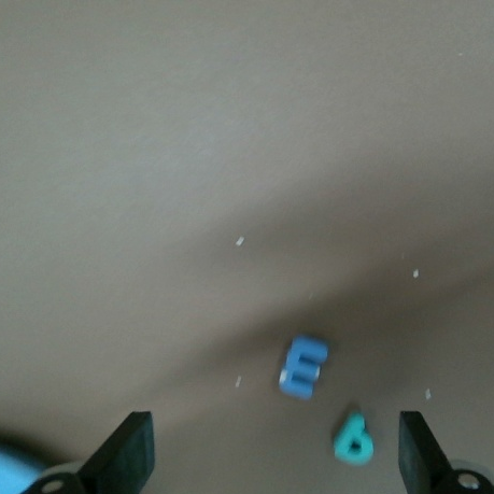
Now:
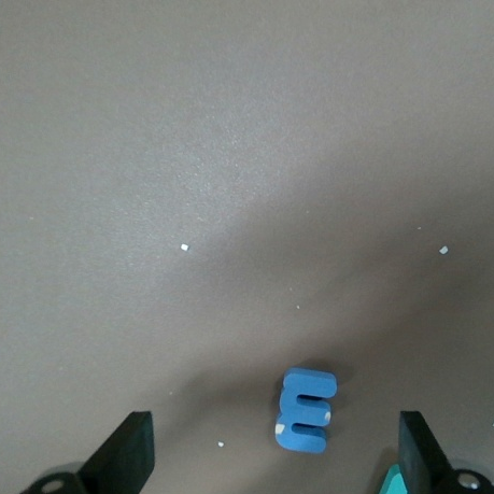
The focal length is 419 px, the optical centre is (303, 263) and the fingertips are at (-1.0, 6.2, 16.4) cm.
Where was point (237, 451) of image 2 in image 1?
[249, 391]
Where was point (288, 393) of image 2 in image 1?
[294, 354]
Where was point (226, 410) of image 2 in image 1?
[247, 360]
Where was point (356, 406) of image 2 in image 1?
[337, 370]
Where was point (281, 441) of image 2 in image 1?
[282, 387]
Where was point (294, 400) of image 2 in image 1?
[296, 360]
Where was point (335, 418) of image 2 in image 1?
[321, 376]
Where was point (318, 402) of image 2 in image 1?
[312, 363]
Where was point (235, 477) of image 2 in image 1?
[244, 408]
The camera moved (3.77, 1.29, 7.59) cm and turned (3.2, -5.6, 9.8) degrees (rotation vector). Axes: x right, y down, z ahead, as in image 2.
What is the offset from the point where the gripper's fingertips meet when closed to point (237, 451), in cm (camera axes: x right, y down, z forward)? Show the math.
In image 1: (249, 391)
Lens distortion: small
With the camera's turn undone = (249, 391) rotated by (-3.2, 5.6, -9.8) degrees = (314, 420)
Disparity in x = 314 - 237 = 77 px
Pixels from centre = 314 - 303 = 11 px
Depth = (focal length * move right - pixels from centre * move ahead) / disparity = (419 * 3.77 - 11 * 7.59) / 77 = (1579.63 - 83.49) / 77 = 1496.14 / 77 = 19.4 cm
Right of the camera ≈ -3.1 cm
Down from the camera ≈ 8.9 cm
From the fingertips = (right, down, depth) - fingertips = (-3.1, 8.9, 19.4) - (-1.0, 6.2, 16.4) = (-2.1, 2.7, 3.0) cm
Is that point where the fingertips would close? no
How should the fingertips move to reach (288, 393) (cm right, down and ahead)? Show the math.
In image 1: (294, 354)
Lens distortion: small
With the camera's turn undone = (294, 354) rotated by (-3.2, 5.6, -9.8) degrees = (353, 376)
Disparity in x = 353 - 288 = 65 px
Pixels from centre = 353 - 303 = 50 px
Depth = (focal length * move right - pixels from centre * move ahead) / disparity = (419 * 3.77 - 50 * 7.59) / 65 = (1579.63 - 379.5) / 65 = 1200.13 / 65 = 18.5 cm
Right of the camera = (x - centre x) * depth / focal length = (288 - 303) * 18.5 / 419 = -0.7 cm
Down from the camera = (y - centre y) * depth / focal length = (393 - 263) * 18.5 / 419 = 5.7 cm
From the fingertips = (right, down, depth) - fingertips = (-0.7, 5.7, 18.5) - (-1.0, 6.2, 16.4) = (0.3, -0.5, 2.1) cm
Is that point where the fingertips would close? no
